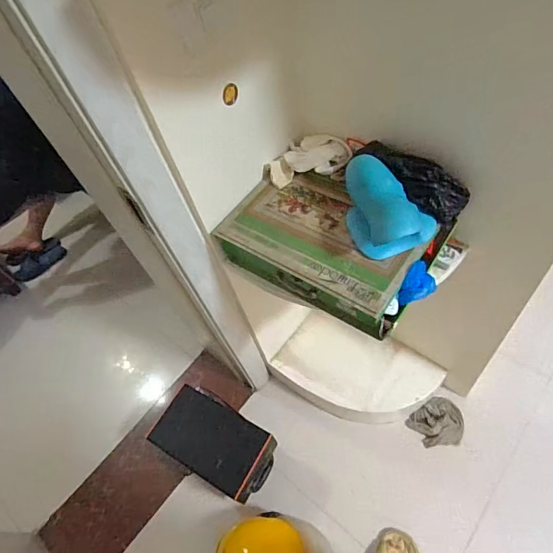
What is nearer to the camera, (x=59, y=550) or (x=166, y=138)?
(x=166, y=138)

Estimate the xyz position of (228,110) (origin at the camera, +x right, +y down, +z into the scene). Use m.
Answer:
(-0.087, -0.301, 0.736)

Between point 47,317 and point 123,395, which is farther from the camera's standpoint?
point 123,395

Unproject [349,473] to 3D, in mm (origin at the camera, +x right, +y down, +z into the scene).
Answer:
(227, 609, 1253)

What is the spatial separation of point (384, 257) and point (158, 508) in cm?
107.5

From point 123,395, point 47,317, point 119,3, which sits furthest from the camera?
point 123,395

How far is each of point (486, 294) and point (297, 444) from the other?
2.431ft

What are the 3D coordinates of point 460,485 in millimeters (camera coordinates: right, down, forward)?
(534, 605, 1176)

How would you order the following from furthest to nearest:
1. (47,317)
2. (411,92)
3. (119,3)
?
(47,317)
(411,92)
(119,3)

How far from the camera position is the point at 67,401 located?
1869 millimetres

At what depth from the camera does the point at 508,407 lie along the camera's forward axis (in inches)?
47.98

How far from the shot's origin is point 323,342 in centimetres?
132.1

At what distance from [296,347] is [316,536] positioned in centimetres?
53.7

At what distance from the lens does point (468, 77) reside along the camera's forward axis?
981 mm

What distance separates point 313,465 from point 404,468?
275 millimetres

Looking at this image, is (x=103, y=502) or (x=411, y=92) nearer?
(x=411, y=92)

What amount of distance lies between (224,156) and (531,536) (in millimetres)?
1237

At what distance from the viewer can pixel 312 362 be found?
52.29 inches

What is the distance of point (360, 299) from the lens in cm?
69.1

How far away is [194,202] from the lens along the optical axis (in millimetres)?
779

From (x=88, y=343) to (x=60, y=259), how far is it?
0.422 m

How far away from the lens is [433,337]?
130.1 centimetres

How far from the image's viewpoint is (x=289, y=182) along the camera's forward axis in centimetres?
86.7
